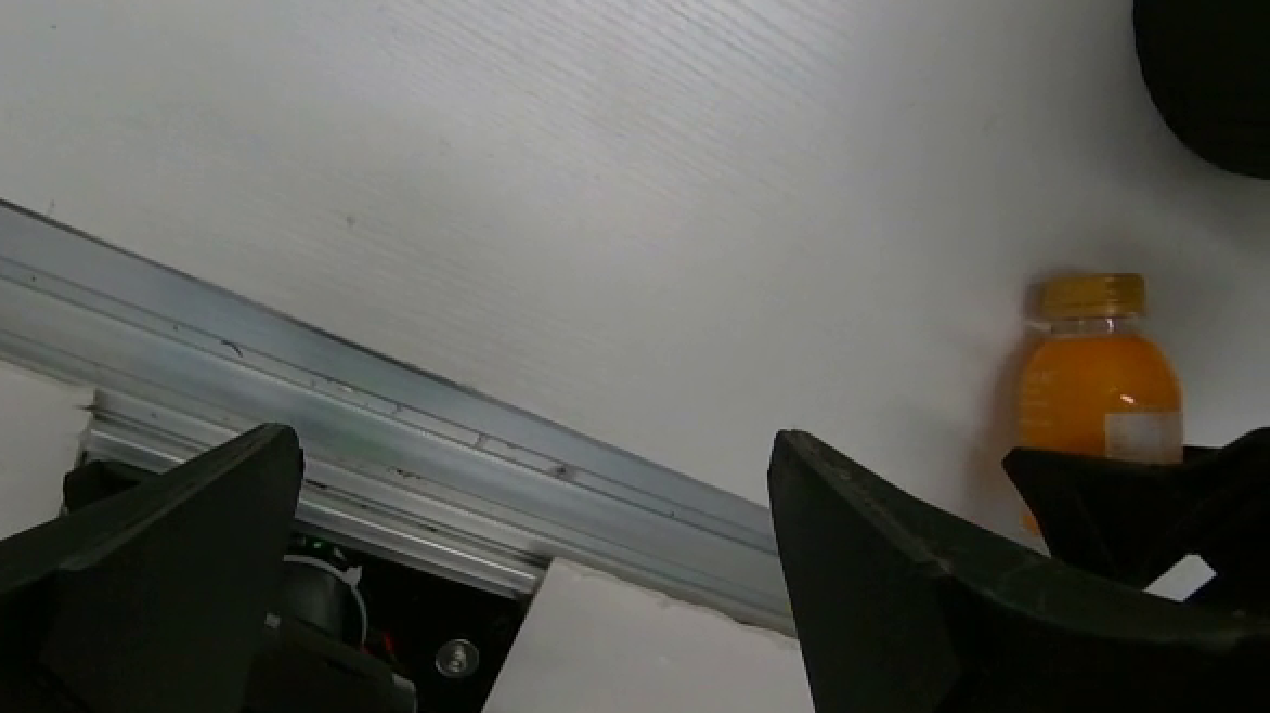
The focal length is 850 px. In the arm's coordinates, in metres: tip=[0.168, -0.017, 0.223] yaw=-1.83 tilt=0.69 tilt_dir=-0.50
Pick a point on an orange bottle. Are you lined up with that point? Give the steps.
Orange bottle: at (1099, 386)
Spot straight below the gripper: (452, 278)
Offset right in the image ≈ 0.270 m
Offset up in the image ≈ -0.045 m
Image right, in the arm's axes = (cos(yaw), sin(yaw)) = (cos(-1.83), sin(-1.83)) = (-0.256, -0.967)
Image up, in the arm's axes = (-sin(yaw), cos(yaw)) = (0.967, -0.256)
Move = offset right × image right + offset up × image up = 0.270 × (-0.256, -0.967) + (-0.045) × (0.967, -0.256) = (-0.113, -0.250) m
Target = tip + move = (0.168, -0.017) + (-0.113, -0.250) = (0.055, -0.267) m
Length of the move = √((-0.113)² + (-0.250)²) = 0.274 m
Lined up (within 0.02 m)? 0.274 ≥ 0.02, so no
